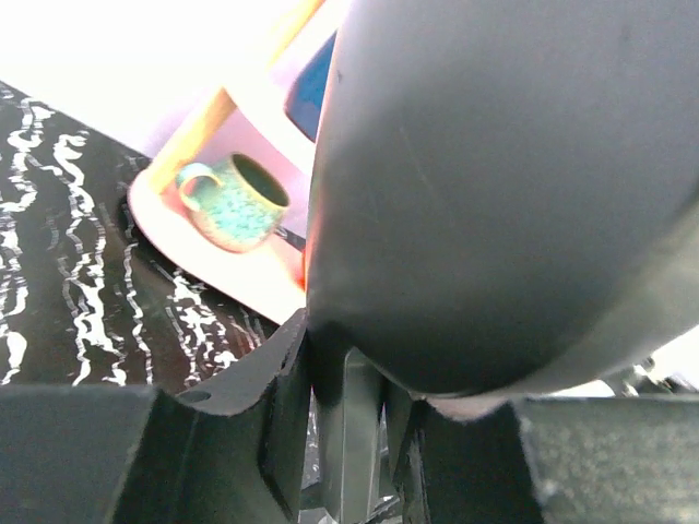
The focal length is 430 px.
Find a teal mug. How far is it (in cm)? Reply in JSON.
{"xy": [236, 202], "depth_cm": 45.9}
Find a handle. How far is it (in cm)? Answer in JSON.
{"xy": [192, 171], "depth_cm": 43.0}
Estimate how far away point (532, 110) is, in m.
0.052
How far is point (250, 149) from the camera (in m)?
0.633
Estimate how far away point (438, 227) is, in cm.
6.6
